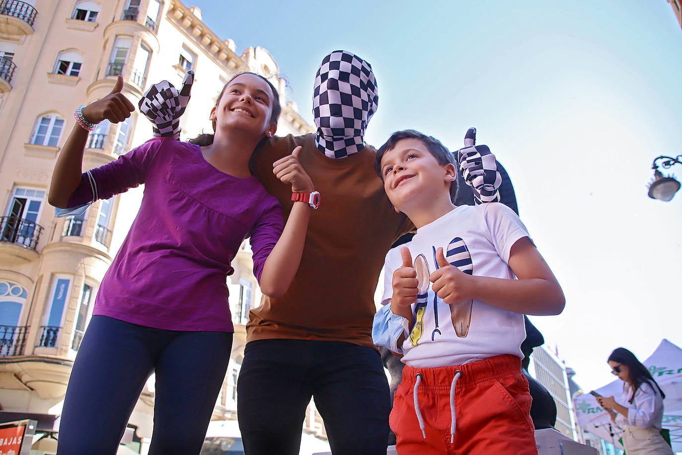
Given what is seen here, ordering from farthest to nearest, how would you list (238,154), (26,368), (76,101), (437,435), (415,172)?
(76,101)
(26,368)
(238,154)
(415,172)
(437,435)

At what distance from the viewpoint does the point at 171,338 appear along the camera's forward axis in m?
1.57

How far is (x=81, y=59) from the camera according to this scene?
1591 cm

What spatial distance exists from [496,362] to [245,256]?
53.4 feet

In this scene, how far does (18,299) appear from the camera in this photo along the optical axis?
1258 cm

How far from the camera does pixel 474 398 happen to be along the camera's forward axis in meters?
1.29

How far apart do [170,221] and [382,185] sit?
0.85m

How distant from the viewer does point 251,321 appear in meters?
2.02

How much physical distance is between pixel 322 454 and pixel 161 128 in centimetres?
152

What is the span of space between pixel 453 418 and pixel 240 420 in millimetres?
815

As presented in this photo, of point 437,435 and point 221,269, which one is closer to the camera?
point 437,435

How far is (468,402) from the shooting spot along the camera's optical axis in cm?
129

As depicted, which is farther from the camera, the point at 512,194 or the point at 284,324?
the point at 512,194

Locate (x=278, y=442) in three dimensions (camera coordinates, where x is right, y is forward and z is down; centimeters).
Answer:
(-21, 168, 73)

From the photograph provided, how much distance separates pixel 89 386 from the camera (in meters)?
1.37

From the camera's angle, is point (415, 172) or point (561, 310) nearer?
point (561, 310)

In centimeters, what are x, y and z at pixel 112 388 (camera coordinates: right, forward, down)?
(-64, 138, 45)

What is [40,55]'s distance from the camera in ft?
51.2

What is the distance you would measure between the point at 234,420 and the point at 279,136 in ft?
38.6

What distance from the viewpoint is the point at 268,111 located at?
7.07 ft

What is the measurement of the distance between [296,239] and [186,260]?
39 centimetres

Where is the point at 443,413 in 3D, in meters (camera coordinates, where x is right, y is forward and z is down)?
(0.27, 1.33, 0.50)

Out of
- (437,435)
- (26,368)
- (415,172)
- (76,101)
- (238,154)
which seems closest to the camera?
(437,435)
